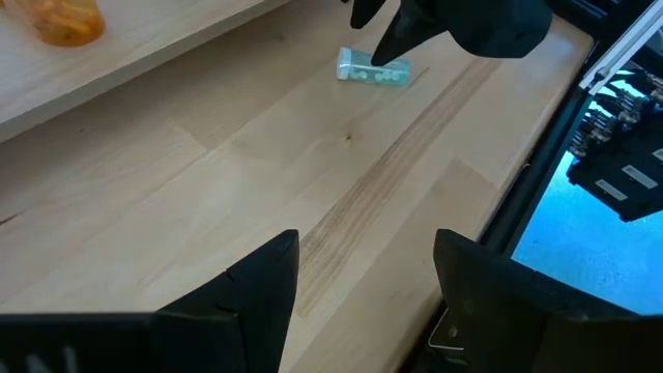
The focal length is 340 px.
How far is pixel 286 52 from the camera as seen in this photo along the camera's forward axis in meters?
0.302

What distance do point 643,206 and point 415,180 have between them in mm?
414

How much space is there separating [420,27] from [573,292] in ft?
0.676

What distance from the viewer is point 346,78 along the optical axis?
29.5 centimetres

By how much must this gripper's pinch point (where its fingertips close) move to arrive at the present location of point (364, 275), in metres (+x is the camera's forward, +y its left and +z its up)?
(0.116, -0.010, -0.039)

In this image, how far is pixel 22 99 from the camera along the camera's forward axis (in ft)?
0.601

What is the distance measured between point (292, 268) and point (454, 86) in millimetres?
293

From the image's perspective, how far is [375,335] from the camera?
0.211m

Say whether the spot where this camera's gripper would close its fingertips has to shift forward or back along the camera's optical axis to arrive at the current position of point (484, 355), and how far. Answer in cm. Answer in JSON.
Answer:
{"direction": "back", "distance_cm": 3.3}

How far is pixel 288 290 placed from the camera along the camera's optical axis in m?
0.091

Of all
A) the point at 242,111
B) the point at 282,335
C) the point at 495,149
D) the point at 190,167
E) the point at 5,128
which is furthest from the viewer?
the point at 495,149

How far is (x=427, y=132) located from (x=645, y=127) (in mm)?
338

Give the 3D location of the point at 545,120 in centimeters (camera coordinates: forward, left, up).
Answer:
(33.5, -21.3, 6.9)

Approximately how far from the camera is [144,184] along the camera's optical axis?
222 millimetres

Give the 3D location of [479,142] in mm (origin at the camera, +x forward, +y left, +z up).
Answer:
(302, -131, 42)

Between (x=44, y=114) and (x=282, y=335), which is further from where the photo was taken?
(x=44, y=114)

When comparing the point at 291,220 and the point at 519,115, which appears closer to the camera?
the point at 291,220

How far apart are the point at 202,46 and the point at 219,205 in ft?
0.491

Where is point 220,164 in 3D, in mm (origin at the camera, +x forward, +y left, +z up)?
(239, 82, 18)

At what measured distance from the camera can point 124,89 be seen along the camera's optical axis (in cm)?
25.0

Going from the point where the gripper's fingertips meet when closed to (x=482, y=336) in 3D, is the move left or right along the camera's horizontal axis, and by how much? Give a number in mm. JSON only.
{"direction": "right", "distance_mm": 24}

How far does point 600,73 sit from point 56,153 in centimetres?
49.1

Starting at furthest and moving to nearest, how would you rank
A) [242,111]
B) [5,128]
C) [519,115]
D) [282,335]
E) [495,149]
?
[519,115] → [495,149] → [242,111] → [5,128] → [282,335]

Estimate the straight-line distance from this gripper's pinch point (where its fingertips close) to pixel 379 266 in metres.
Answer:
0.128

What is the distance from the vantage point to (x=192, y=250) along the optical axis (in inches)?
8.26

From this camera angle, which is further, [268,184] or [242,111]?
[242,111]

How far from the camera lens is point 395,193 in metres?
0.259
